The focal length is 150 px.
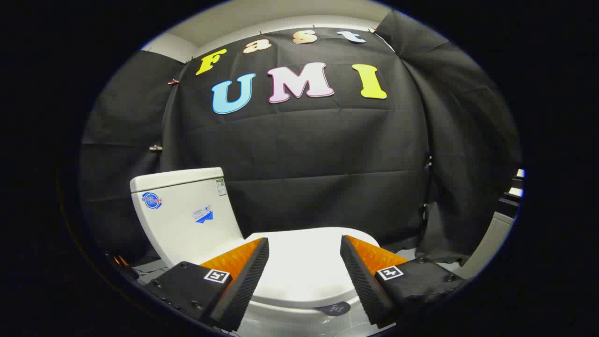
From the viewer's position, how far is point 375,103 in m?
0.697

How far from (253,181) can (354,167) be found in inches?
20.96

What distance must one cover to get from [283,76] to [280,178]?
695mm

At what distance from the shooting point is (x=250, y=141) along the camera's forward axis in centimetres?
77.0

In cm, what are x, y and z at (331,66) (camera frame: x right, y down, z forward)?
(17.0, -75.1, 69.2)

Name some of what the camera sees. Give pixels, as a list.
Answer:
- closed toilet lid [304, 269]

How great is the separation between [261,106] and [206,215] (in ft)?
2.247

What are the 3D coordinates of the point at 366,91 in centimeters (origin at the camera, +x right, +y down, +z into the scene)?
(35.4, -53.9, 69.2)

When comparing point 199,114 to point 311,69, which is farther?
point 199,114

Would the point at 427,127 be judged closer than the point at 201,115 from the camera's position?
Yes

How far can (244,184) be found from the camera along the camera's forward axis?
0.793 meters

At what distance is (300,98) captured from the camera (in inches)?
28.77

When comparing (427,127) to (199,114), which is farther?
(199,114)

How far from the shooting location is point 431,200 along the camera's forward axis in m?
0.689

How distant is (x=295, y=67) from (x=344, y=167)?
0.756 metres

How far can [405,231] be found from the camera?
0.752 metres

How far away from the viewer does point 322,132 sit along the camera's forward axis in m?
0.739

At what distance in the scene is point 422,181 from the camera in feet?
2.340
